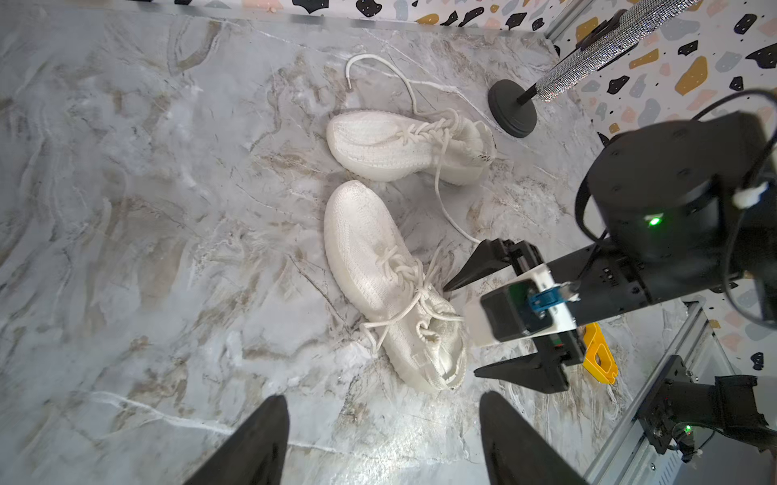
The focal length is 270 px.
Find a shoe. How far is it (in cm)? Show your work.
Location: (381, 278)
Opposite edges: (345, 182), (451, 388)
Size in the image = sqrt((451 - 345)^2 + (388 - 182)^2) = 232 px
Real size ≈ 23.1 cm
Distance = focal length * real size / size in the image = 270 * 23.1 / 232 = 26.9 cm
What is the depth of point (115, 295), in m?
0.23
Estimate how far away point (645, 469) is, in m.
0.43
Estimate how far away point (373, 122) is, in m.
0.34
